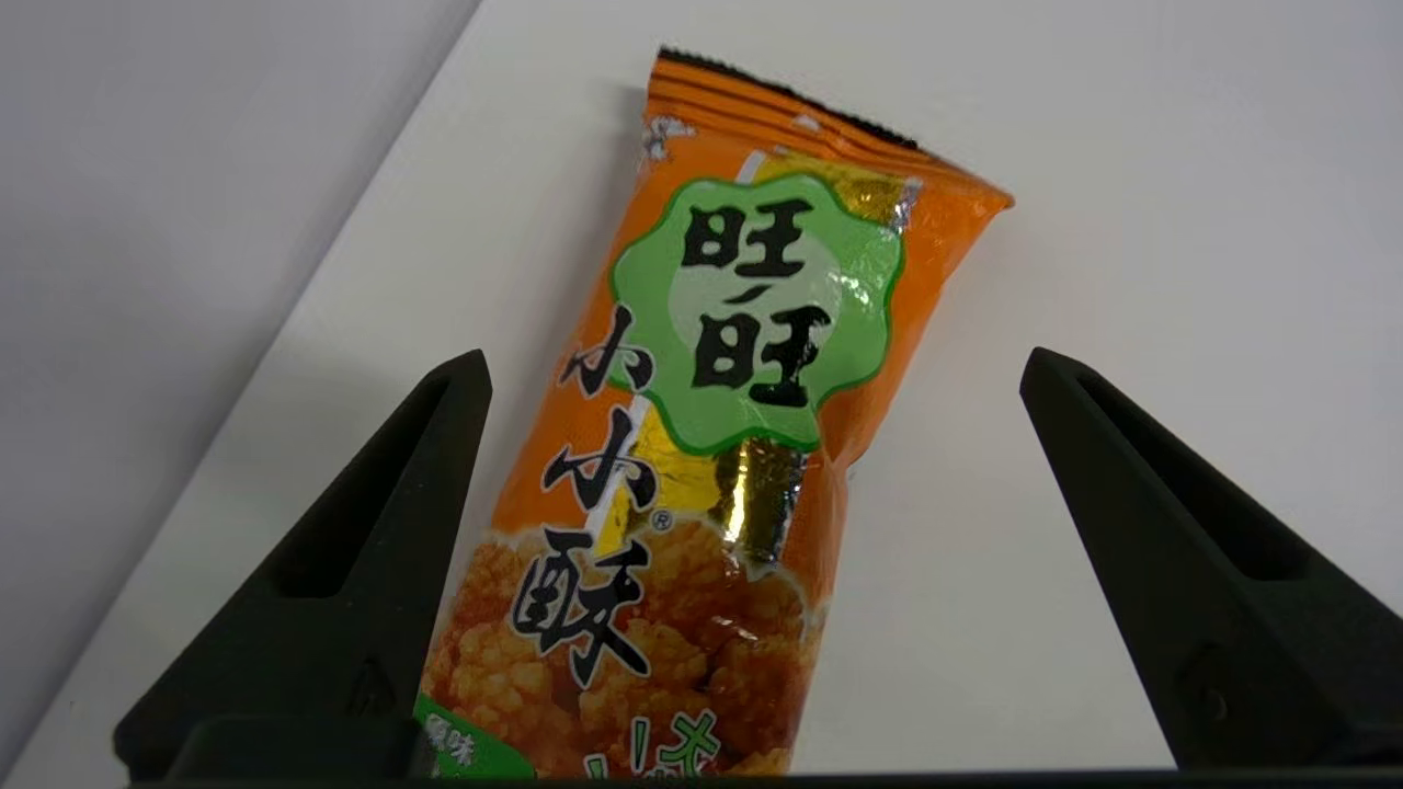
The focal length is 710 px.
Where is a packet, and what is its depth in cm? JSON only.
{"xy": [626, 650], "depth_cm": 14.1}
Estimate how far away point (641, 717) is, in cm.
13.8
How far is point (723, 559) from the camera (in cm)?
14.4
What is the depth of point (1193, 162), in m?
0.208
